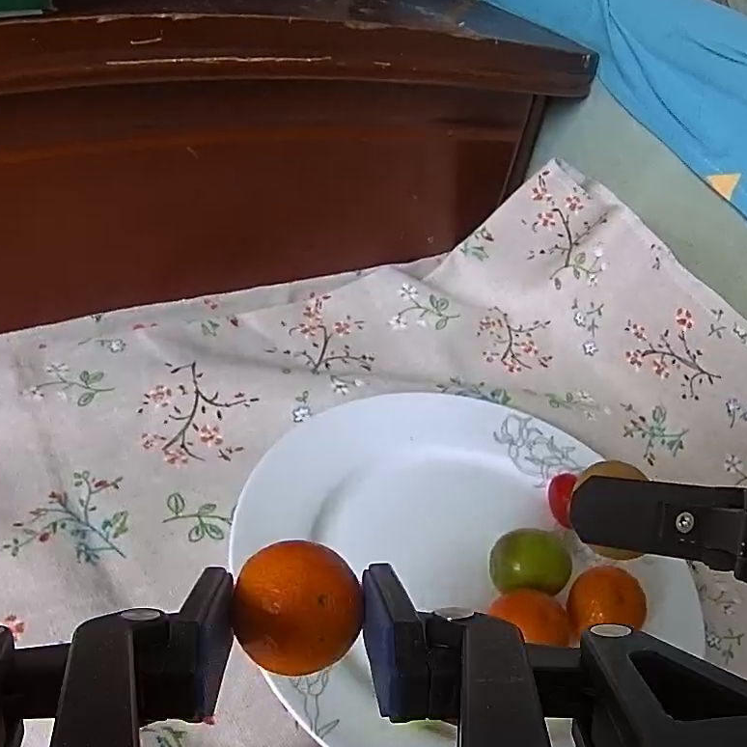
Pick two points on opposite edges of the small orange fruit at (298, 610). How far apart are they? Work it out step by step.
Actual span: about 2.9 cm
Edge pixels: (298, 539), (298, 677)
Apparent span = 677 - 539 = 138 px
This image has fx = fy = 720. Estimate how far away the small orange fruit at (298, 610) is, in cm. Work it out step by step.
Distance from the camera = focal length * actual span / apparent span = 720 * 2.9 / 138 = 15.1 cm
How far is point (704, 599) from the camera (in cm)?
29.3
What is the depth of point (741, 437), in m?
0.336
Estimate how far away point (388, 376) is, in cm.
37.2
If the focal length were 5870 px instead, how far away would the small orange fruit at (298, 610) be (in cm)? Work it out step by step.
Distance from the camera = focal length * actual span / apparent span = 5870 * 2.9 / 138 = 123.4 cm
